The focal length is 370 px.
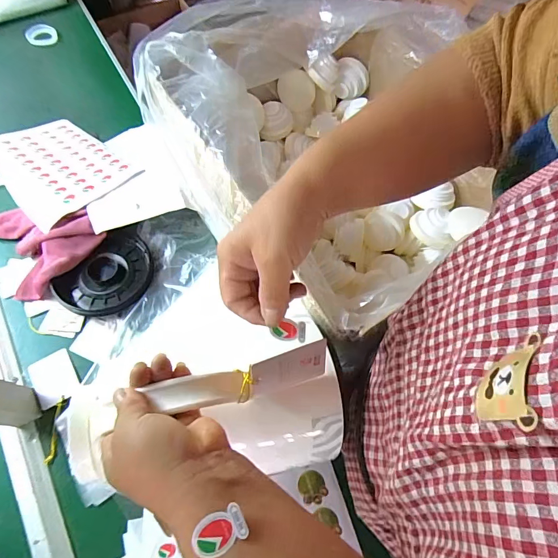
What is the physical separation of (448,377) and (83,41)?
999 mm

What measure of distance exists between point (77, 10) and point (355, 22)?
65.0cm

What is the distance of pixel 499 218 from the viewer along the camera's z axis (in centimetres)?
24.6

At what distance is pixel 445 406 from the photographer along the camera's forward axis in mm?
222

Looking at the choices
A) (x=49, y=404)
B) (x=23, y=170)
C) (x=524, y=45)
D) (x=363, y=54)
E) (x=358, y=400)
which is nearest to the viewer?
(x=524, y=45)

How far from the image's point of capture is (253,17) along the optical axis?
0.69 m

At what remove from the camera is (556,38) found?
0.23 metres

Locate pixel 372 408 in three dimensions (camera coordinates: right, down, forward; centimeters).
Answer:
(8.9, 12.3, 35.2)

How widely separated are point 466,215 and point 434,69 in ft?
1.61

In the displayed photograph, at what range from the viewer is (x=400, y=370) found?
1.046 feet

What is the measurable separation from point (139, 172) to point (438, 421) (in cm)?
57.9

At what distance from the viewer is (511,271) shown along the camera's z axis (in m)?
0.22

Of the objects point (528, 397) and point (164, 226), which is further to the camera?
point (164, 226)

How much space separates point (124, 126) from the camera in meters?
0.70

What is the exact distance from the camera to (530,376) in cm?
16.7

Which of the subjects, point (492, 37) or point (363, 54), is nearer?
point (492, 37)

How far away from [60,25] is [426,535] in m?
1.11

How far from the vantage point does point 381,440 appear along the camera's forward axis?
1.099ft

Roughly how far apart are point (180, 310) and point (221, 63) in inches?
16.68

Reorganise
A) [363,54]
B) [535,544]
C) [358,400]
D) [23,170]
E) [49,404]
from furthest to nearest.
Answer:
[363,54], [23,170], [49,404], [358,400], [535,544]

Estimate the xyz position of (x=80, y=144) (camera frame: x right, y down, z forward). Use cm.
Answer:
(-35.1, -23.7, 65.6)

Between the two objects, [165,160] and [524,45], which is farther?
[165,160]

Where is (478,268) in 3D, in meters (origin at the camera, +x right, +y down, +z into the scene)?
(0.131, -0.007, 0.244)
